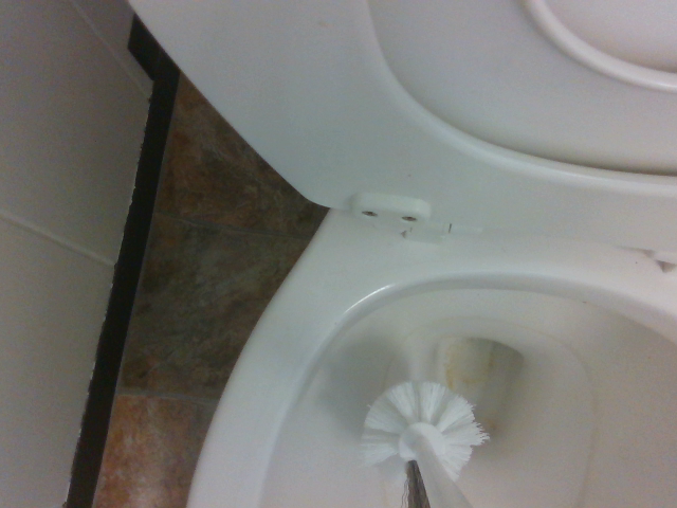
> When you look at this picture and think about how far things are from the camera, which would you say is nearer, the point at (144, 398) or the point at (530, 187)?
The point at (530, 187)
> How far is the point at (60, 376) beyond the point at (285, 358) as seen from the camera? Don't use digits.
Sixteen centimetres
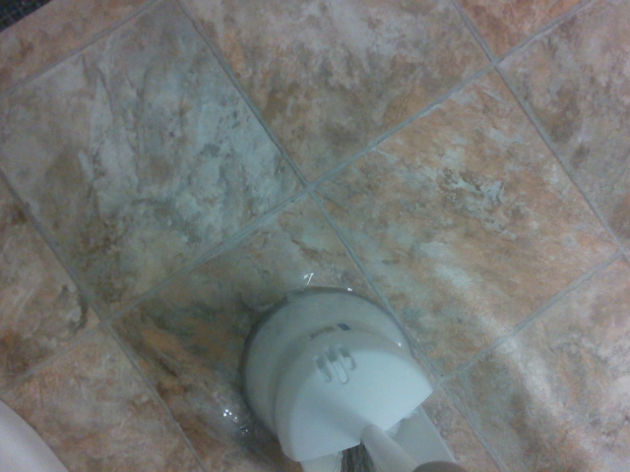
> When you look at this picture and think about how far things are from the camera, which would you say is nearer, the point at (406, 372) or the point at (48, 391)?
The point at (406, 372)
> How far is the point at (374, 130) beyond the point at (286, 434) as seen from the camera? Don't use digits.
Seventeen centimetres
